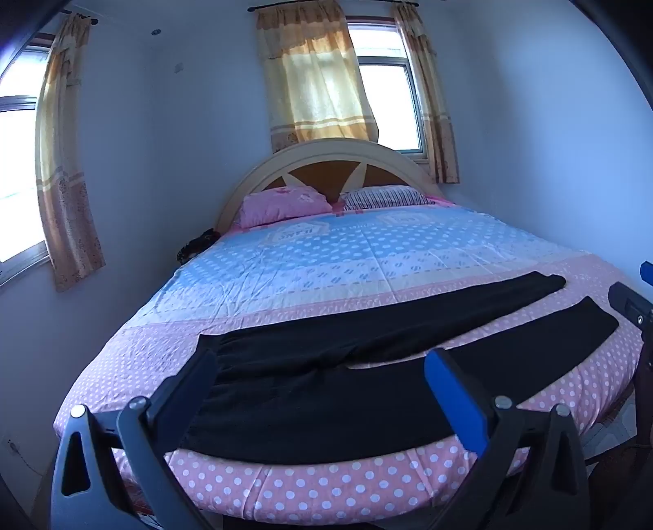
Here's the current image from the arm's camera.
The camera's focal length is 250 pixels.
Distance from camera to the spot at pixel column 121, row 161 minus distance to the spot at pixel column 406, row 467: what is it, in centimetres?

101.6

Distance from camera to the spot at pixel column 135, row 379 minus distance to the spot at pixel column 485, row 343: what is it, in centimetres?

5.2

Distance from camera to the spot at pixel column 335, row 76 minus distance to the spot at pixel column 363, row 421: what is it, in centimetres?

124.1

Please estimate how far the spot at pixel column 335, row 76 lies from the spot at pixel column 143, row 151. Use centimetres.

165.3

Can you tell how far the spot at pixel column 143, row 151 is from the camera, in centimetres?

146.6

Work out how far the spot at pixel column 121, row 161 is from the spot at pixel column 406, row 467. Use centimetres.

207.8

